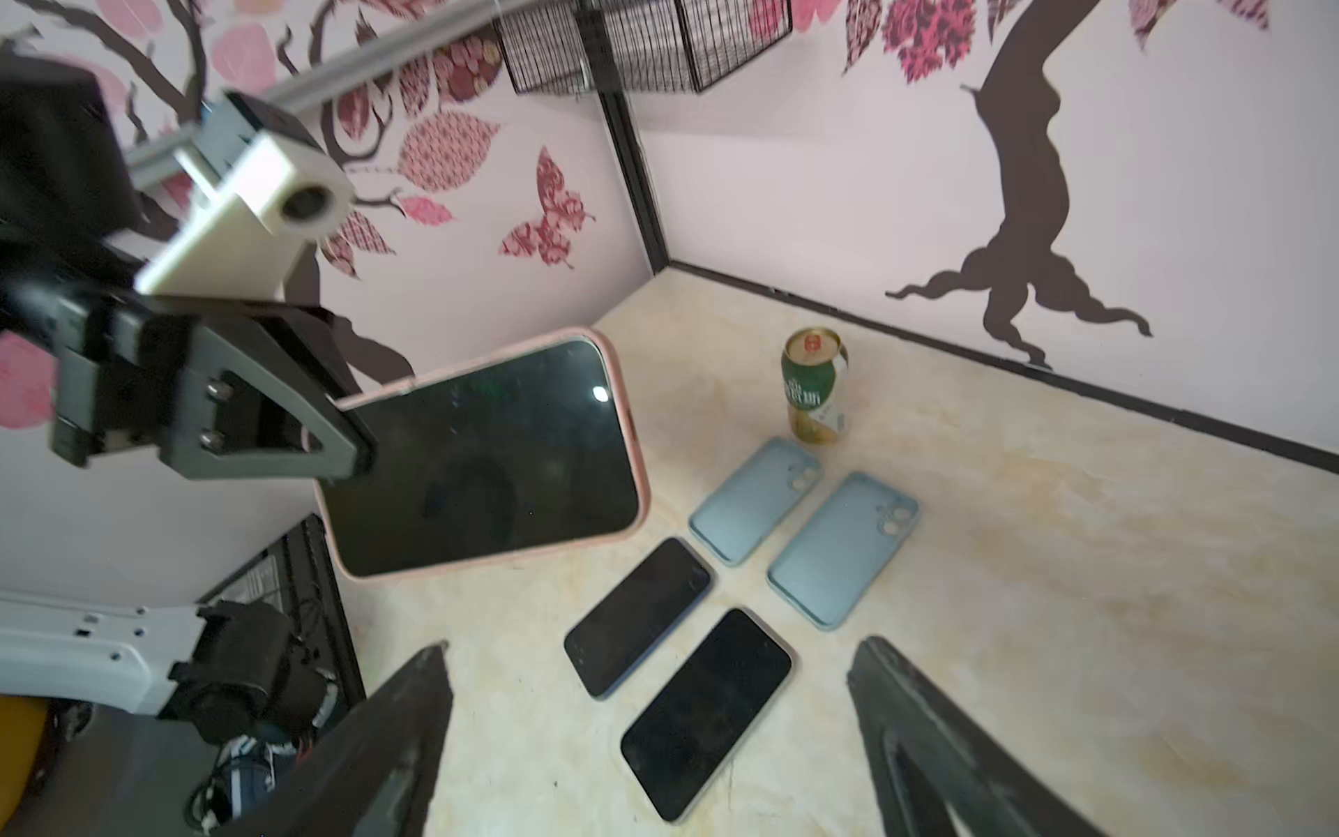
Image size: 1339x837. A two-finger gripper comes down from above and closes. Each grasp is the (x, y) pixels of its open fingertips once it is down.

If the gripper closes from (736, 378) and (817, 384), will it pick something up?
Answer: No

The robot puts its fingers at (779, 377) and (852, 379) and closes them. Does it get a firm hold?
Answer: Yes

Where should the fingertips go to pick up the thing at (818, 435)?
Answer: [[773, 377], [857, 368]]

